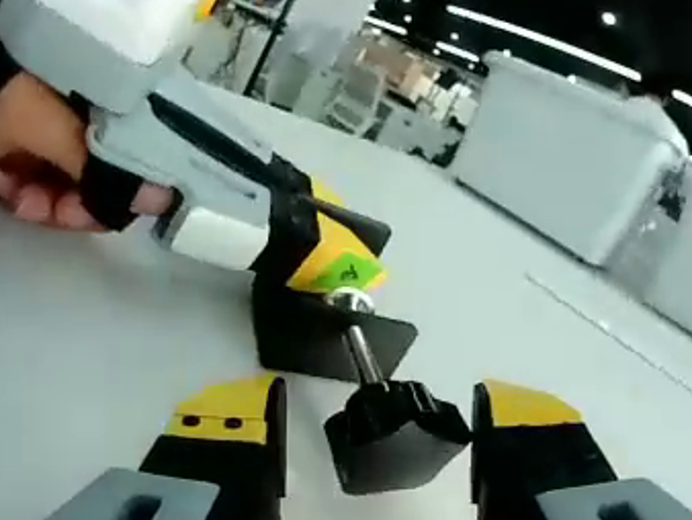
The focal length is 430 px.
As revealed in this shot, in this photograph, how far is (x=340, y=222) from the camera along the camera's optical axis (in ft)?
0.591

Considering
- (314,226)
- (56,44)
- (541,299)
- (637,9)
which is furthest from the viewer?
(637,9)

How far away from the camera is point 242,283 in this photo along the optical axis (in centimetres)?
19.8

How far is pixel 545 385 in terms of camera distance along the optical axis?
23.1 centimetres

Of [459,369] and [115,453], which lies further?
[459,369]

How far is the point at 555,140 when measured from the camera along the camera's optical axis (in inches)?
26.74

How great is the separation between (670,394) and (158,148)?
15.73 inches

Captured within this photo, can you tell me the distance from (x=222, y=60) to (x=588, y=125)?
5.674 ft

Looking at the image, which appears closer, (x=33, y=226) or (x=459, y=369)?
(x=33, y=226)

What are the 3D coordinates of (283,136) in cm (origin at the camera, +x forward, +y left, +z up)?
(50.4, 7.7, 14.8)

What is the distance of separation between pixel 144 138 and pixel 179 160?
0.045ft

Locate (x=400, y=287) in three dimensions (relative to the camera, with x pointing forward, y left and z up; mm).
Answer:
(277, -34, -18)

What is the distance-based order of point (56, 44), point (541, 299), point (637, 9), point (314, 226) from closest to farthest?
point (56, 44) → point (314, 226) → point (541, 299) → point (637, 9)

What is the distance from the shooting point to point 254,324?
0.561 ft

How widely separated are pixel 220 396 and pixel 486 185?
2.593 ft

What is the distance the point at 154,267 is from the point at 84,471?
103mm

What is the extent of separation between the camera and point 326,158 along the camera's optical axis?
19.70 inches

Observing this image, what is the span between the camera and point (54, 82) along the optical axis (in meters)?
0.098

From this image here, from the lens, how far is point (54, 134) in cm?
10.7

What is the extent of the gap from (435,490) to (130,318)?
119 millimetres

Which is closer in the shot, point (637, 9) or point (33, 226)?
point (33, 226)

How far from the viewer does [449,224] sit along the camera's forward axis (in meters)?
0.490

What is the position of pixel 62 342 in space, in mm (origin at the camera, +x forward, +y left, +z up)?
(114, 88, -30)
